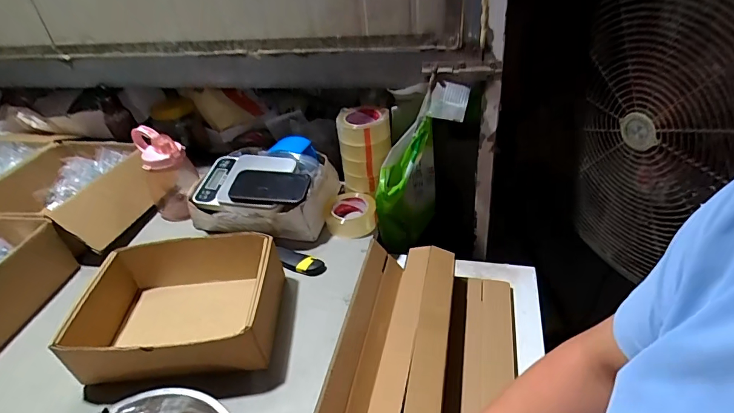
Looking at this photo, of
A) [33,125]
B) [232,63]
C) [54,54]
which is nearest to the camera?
[232,63]

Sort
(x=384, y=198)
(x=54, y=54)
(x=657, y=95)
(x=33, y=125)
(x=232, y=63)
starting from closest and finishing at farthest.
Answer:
1. (x=657, y=95)
2. (x=384, y=198)
3. (x=232, y=63)
4. (x=54, y=54)
5. (x=33, y=125)

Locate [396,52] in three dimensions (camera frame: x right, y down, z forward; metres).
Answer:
(0.060, -0.312, 0.865)

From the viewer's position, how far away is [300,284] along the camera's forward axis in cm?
80.4

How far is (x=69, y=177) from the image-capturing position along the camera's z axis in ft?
3.814

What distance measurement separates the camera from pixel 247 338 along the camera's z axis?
1.966ft

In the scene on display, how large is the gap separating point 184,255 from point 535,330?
669mm

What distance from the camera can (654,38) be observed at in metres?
0.681

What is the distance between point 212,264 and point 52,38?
80.5cm

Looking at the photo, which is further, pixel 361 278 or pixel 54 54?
pixel 54 54

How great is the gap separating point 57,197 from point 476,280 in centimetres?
110.4

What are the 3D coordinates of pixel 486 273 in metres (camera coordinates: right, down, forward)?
(0.247, 0.139, 0.887)

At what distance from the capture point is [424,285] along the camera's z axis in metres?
0.799

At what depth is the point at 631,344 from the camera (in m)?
0.325

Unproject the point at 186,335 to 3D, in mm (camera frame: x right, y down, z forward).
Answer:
(-315, 225, 744)

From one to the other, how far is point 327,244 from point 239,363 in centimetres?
31.6

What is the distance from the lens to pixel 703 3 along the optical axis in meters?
0.613

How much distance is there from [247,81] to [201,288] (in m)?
0.516

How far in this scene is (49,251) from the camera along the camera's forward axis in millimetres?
843

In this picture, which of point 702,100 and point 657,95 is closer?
point 702,100

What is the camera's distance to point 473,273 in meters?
0.889

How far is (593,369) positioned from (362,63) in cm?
73.0

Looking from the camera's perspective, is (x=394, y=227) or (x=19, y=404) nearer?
(x=19, y=404)
